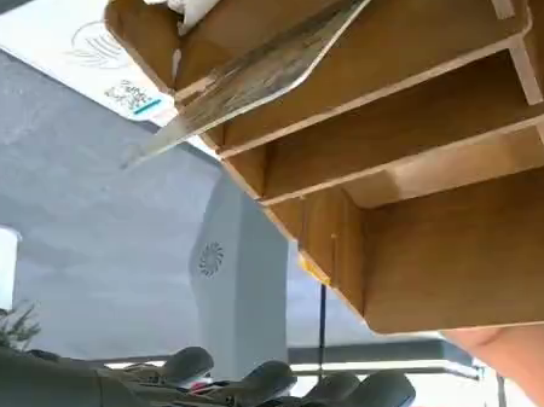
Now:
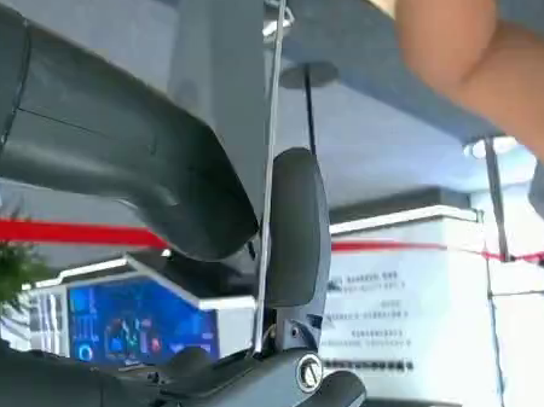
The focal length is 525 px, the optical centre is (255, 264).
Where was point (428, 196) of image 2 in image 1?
[430, 348]
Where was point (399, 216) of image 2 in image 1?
[397, 364]
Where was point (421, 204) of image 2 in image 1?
[422, 356]
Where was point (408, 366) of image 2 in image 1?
out of view
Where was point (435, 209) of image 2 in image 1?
[436, 362]
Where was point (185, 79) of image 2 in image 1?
[214, 242]
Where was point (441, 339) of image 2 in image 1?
out of view
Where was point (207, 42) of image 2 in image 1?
[239, 214]
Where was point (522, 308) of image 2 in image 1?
out of view
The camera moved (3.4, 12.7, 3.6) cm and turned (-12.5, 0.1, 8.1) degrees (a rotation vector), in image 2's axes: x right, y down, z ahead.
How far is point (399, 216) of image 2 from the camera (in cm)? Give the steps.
Match in image 1: (397, 364)
Lens distortion: small
Corrected for the turn = (397, 364) rotated by (12.5, -0.1, -8.1) degrees = (399, 228)
Parallax in y = 228 - 216 = 12 px
Pixels from centre = 228 - 264 = -36 px
Depth = (focal length × move down - pixels from centre × move ahead) / parallax = (525 × 12.7 - (-36) × 3.6) / 12 = (6667.5 - (-129.6)) / 12 = 6797.1 / 12 = 566.4 cm
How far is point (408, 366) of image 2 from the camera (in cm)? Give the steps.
Match in image 1: out of view, so can't triangulate
Depth by eye ≈ 555.5 cm
